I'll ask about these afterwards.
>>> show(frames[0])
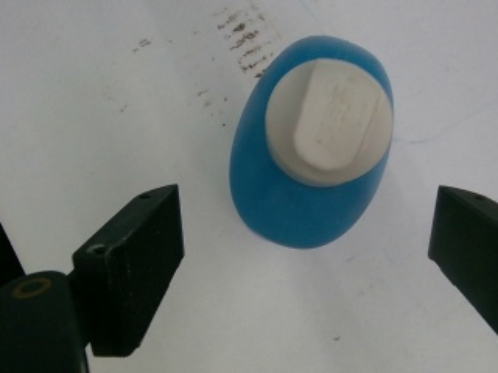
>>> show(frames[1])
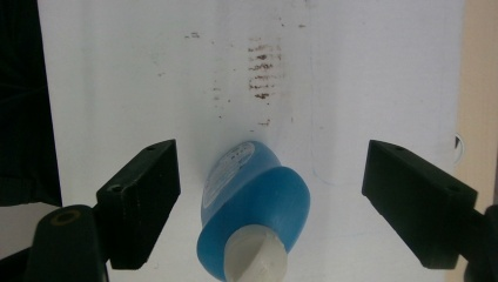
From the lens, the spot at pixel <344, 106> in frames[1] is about 0.32 metres away.
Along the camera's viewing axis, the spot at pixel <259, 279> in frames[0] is 0.26 metres out.
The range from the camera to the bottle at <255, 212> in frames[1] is 0.15 metres.
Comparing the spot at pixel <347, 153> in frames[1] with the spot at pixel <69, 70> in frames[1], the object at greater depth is the spot at pixel <347, 153> in frames[1].
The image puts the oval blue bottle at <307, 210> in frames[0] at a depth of 0.10 metres.
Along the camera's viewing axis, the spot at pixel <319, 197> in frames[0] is 0.10 metres out.
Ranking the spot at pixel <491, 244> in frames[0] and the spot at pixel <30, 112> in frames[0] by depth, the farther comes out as the spot at pixel <30, 112> in frames[0].
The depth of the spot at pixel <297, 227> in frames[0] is 0.11 metres.
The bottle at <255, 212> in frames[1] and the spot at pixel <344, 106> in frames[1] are 0.23 metres apart.
